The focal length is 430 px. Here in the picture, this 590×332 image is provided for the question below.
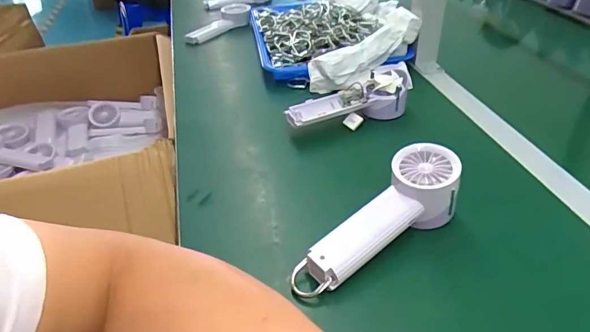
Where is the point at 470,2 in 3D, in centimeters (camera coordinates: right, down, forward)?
(55.6, -51.8, 136.2)

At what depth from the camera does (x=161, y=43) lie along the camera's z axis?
0.92 metres

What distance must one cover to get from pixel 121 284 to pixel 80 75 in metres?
0.81

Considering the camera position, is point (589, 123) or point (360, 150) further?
point (589, 123)

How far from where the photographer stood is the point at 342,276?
0.37 metres

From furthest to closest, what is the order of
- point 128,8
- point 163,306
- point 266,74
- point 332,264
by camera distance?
point 128,8
point 266,74
point 332,264
point 163,306

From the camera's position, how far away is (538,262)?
428 mm

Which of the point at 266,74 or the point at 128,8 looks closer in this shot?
the point at 266,74

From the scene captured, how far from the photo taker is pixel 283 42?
0.78 meters

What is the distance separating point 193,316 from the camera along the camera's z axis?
0.905 ft

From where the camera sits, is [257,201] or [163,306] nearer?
[163,306]

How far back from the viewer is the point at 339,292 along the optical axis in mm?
375

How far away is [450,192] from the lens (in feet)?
1.31

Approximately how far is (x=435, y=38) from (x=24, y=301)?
659mm

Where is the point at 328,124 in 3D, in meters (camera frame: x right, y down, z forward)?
(0.045, -0.056, 0.582)

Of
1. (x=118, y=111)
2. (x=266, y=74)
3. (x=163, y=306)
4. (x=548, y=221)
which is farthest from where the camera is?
(x=118, y=111)

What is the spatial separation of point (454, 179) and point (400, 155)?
5.8 centimetres

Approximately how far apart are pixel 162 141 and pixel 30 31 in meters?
1.57

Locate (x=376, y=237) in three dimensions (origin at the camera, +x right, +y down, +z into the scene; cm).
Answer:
(7.3, 6.4, 38.3)

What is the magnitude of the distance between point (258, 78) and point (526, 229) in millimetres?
495

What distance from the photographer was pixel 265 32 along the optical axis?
807mm

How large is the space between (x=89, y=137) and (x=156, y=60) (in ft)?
0.70

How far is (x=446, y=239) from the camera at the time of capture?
0.43m
